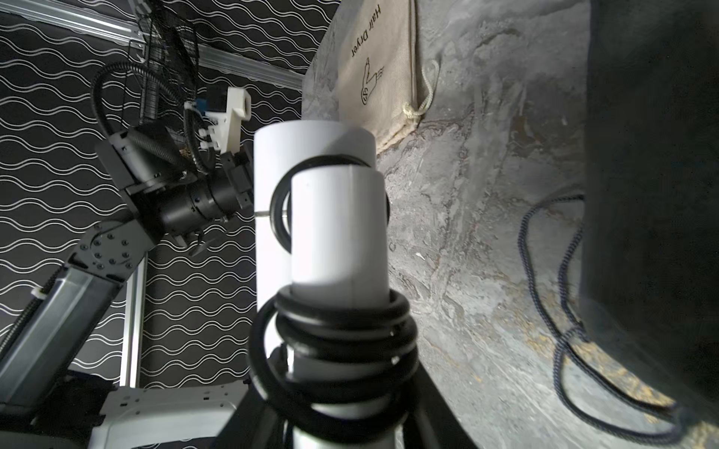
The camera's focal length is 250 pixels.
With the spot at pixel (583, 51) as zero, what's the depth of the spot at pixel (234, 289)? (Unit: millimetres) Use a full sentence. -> From the viewpoint, the spot at pixel (234, 289) is farther than the spot at pixel (583, 51) by approximately 565 mm.
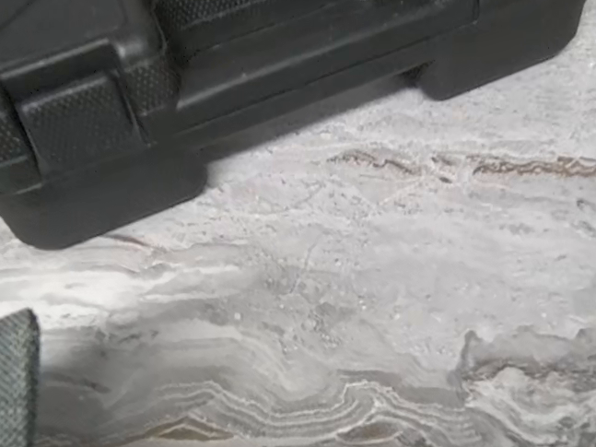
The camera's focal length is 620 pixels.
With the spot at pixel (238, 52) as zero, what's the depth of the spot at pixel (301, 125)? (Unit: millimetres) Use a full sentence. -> From the viewpoint, the spot at pixel (301, 125) is farther than the spot at pixel (238, 52) by approximately 40 mm.
